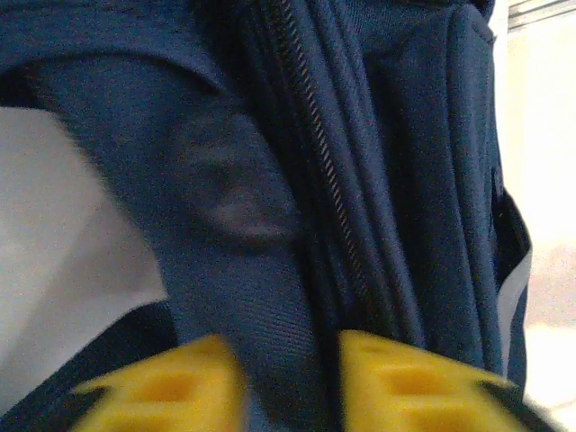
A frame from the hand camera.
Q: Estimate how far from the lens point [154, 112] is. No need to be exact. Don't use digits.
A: seventy-three millimetres
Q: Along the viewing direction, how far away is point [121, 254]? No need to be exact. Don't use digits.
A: one hundred twenty-eight millimetres
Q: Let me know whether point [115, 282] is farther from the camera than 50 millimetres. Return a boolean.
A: true
